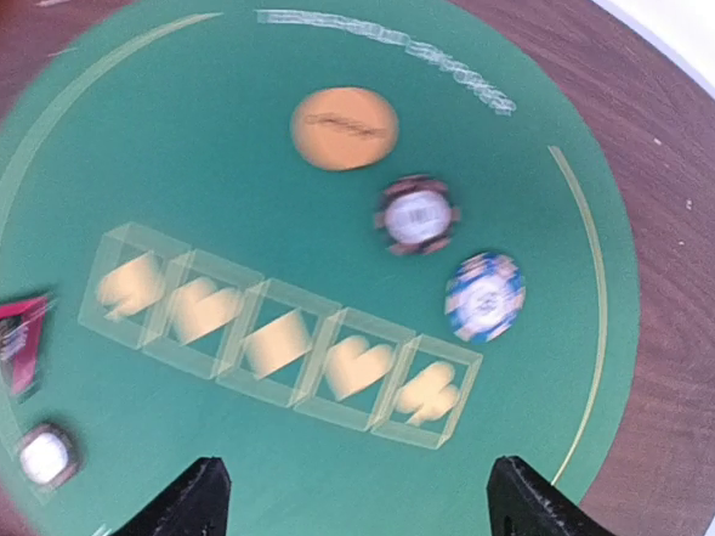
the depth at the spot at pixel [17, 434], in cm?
About 19.8 cm

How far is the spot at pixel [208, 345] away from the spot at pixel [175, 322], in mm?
About 23 mm

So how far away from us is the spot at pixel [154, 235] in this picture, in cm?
About 21.5 cm

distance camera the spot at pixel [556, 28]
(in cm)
About 25.5 cm

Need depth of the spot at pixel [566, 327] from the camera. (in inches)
About 9.6 in

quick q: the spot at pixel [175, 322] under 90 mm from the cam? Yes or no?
No

